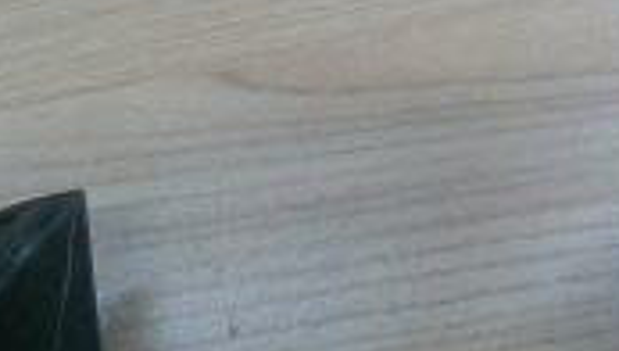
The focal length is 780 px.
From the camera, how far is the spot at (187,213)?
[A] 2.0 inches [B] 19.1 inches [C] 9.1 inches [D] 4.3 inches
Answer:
D
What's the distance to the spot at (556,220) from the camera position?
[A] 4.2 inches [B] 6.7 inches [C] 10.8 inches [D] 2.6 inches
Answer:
A
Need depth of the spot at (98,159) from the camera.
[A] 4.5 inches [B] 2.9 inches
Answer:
A
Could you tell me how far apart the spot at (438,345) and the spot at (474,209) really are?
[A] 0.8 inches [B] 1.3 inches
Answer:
A
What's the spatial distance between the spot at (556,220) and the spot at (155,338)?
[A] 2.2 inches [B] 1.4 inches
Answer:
A
